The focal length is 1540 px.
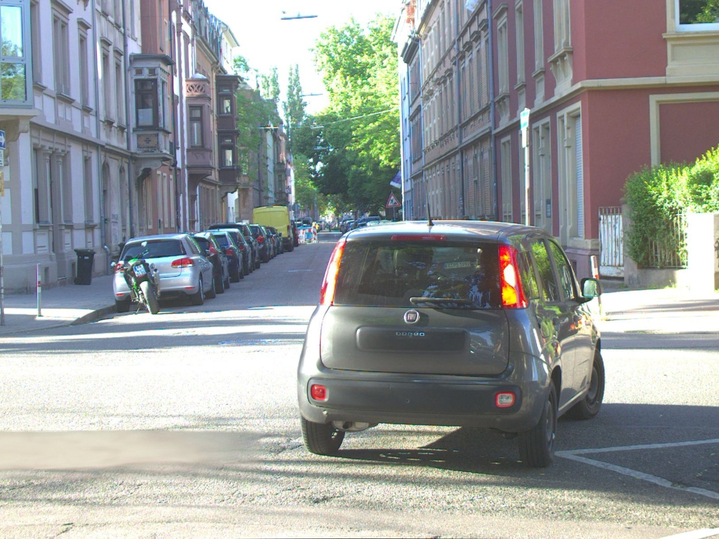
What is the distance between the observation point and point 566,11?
34.5m

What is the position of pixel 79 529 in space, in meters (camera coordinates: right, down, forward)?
(-1.39, 1.29, 7.68)

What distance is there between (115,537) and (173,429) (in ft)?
13.2

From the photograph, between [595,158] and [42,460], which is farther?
[595,158]

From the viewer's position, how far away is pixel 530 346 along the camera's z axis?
9.16 m

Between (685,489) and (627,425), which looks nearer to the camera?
(685,489)

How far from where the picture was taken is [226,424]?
11641mm

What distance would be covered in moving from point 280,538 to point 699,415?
18.3 feet

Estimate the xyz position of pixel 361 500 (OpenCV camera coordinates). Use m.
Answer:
(0.01, 1.27, 8.51)

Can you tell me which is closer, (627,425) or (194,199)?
(627,425)

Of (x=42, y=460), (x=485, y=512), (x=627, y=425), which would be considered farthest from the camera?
(x=627, y=425)

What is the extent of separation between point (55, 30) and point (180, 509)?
30.8 m

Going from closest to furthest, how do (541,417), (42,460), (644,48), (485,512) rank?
(485,512) → (541,417) → (42,460) → (644,48)

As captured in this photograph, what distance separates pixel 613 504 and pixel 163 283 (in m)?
20.5

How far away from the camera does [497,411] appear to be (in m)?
9.14

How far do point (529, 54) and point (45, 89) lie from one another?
14226mm

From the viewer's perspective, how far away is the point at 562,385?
382 inches

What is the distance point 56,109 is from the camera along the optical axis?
33.2 m

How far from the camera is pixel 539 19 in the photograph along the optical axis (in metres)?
39.5

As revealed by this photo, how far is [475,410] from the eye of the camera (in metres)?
9.12

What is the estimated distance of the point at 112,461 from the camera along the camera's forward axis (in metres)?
9.91

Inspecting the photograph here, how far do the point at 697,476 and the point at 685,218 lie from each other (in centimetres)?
1896

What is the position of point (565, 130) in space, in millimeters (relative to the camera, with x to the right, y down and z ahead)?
(4741, -3161, 35339)
